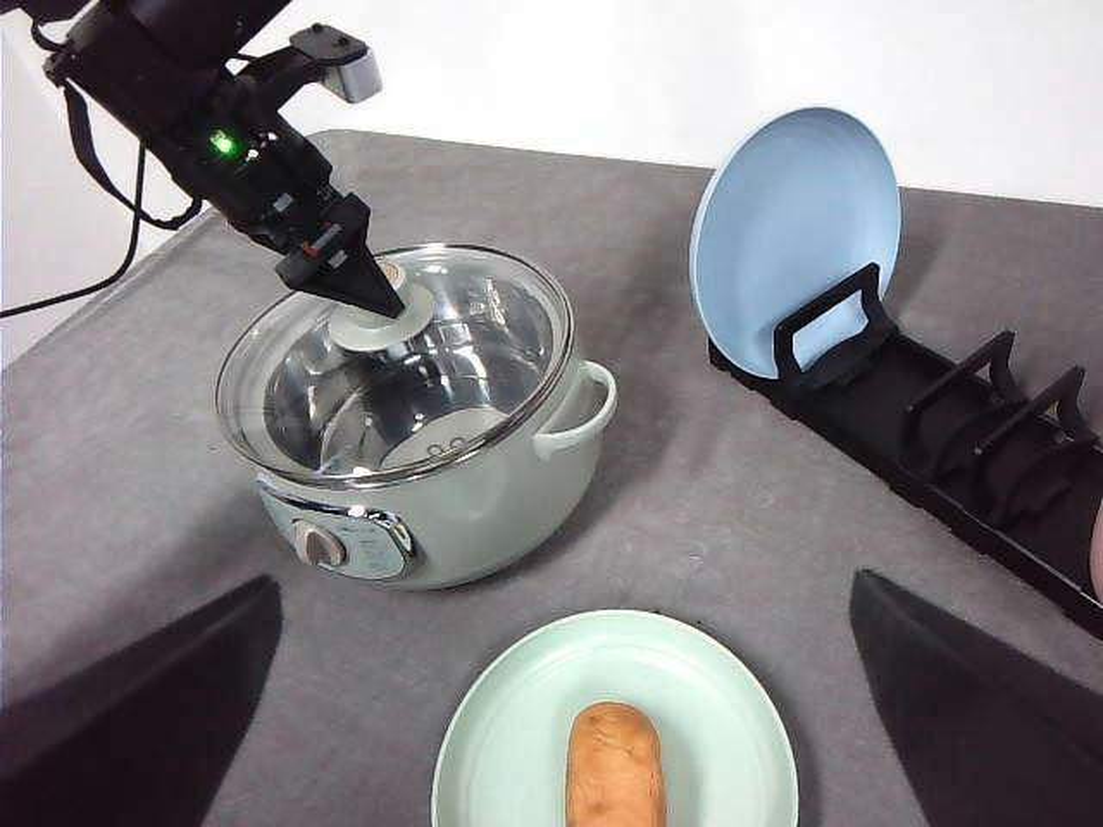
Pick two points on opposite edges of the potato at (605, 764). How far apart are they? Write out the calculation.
True size ≈ 4.9 cm
Opposite edges: (567, 764), (660, 764)
Apparent size = 660 - 567 = 93 px
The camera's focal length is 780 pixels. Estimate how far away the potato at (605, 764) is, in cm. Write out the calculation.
Depth = focal length * true size / apparent size = 780 * 4.9 / 93 = 41.1 cm
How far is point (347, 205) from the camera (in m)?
0.464
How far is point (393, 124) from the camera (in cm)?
106.7
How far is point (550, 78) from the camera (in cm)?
90.6
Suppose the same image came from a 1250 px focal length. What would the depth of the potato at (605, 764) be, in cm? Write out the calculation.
Depth = focal length * true size / apparent size = 1250 * 4.9 / 93 = 65.9 cm
